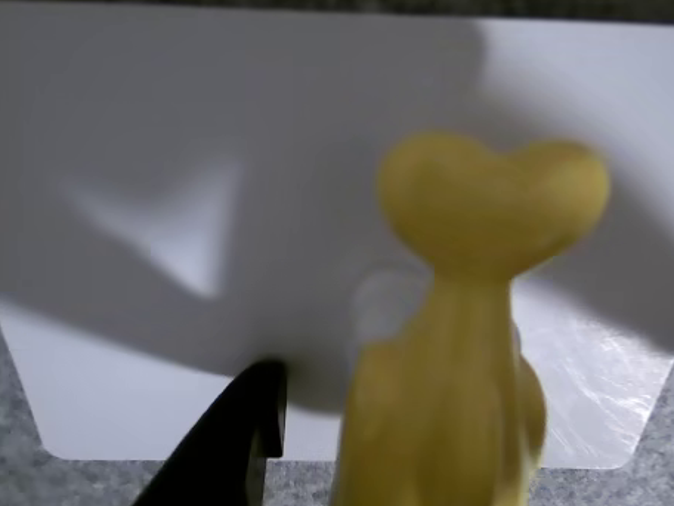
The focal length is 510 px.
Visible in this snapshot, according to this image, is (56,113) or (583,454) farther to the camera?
(583,454)

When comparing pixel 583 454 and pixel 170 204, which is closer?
pixel 170 204

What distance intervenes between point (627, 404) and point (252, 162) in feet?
0.367

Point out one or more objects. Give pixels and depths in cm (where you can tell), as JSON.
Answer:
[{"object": "card", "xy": [161, 116], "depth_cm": 8.9}, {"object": "yellow figurine", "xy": [451, 382]}]

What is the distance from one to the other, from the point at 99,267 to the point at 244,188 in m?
0.037

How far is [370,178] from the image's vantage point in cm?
9.6

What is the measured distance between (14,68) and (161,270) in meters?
0.045

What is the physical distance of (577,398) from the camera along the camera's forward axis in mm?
131

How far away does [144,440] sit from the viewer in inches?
5.52

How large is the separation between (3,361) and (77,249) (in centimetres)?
4.2

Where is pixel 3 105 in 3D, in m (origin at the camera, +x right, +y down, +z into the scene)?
(-0.058, -0.025, 0.088)

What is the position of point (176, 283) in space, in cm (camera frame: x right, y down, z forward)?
(-3.4, 0.6, 11.0)

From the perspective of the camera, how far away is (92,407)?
13.3 cm

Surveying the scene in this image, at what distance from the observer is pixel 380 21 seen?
8.1 cm

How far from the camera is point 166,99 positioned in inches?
3.46

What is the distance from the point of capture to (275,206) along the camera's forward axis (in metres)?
0.099

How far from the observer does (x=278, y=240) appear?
104mm
